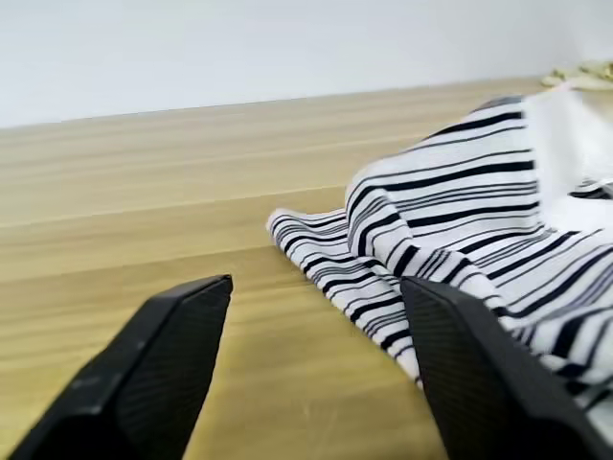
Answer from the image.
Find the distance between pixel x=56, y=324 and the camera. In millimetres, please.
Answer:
134 mm
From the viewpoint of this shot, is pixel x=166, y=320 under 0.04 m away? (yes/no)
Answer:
No
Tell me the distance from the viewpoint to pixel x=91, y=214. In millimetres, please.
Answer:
214 mm
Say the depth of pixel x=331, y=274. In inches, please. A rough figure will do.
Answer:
5 in
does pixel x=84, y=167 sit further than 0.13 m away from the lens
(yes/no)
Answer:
Yes
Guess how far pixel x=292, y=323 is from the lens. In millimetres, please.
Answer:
123 mm
